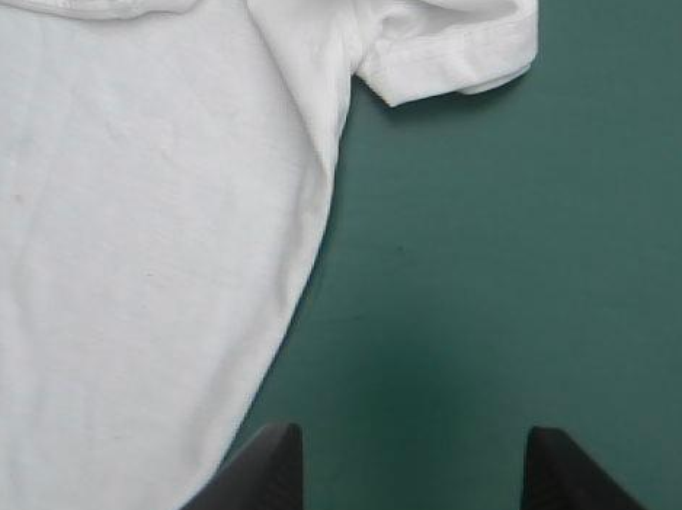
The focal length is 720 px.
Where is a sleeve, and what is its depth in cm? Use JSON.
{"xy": [436, 32], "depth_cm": 30.9}
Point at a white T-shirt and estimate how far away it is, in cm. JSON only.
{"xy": [141, 125], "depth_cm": 32.0}
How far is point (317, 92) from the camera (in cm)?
30.5
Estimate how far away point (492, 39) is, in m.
0.306
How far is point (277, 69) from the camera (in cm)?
31.9
